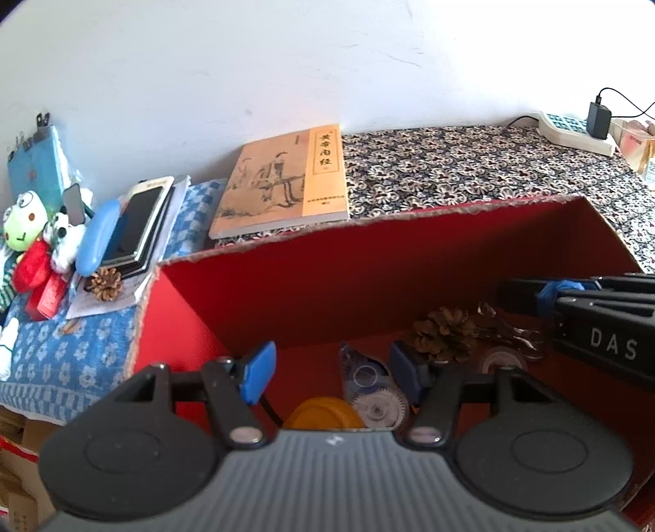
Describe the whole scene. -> A gripper reaches over an open box with a red interior that holds a pine cone and a few small items. Behind it, a book lies on a black-and-white patterned cloth against a white wall. To the left, small plush toys, a phone-like device and other odds and ends sit on a blue patterned cloth.
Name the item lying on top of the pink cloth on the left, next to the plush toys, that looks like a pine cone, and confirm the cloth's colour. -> It's a pine cone, but the cloth is blue, not pink.
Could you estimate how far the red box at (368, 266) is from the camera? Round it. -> 18cm
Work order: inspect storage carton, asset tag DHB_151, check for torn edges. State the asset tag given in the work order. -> DHB_151
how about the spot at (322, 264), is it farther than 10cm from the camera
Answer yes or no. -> Yes
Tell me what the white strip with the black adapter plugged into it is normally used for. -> It supplies mains electricity to devices that are plugged into it.
